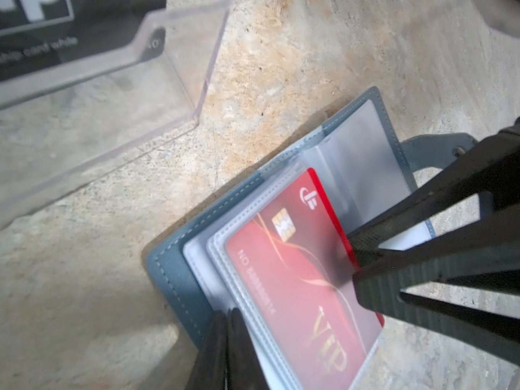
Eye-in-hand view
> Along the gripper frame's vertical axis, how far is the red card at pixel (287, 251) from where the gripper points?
up by 1.6 cm
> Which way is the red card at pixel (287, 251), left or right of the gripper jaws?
right
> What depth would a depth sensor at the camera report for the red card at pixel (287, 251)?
10.3 cm
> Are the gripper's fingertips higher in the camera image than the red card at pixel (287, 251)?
no
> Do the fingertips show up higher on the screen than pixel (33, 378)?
yes
